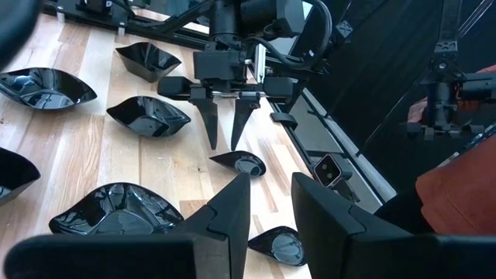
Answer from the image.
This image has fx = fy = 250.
Input: Where should a highlight box go to cover the glossy black teardrop-shaped mini plate located at column 43, row 88, right or left?
Output: Left
Input: If the gripper is at the image centre, which way, left or right, must it move in the image to reach the glossy black teardrop plate located at column 150, row 116?
Output: Left
